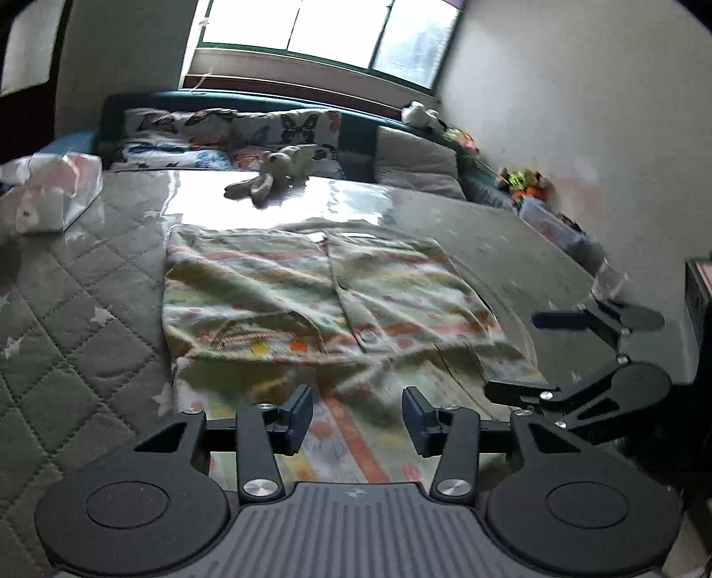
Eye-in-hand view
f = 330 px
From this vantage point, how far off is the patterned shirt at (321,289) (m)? 0.29
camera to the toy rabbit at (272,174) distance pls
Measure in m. 0.46
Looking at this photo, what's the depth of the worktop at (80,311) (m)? 0.19
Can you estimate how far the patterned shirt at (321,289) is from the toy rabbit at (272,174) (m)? 0.27
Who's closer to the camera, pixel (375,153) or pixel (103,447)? pixel (103,447)
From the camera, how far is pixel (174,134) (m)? 1.22
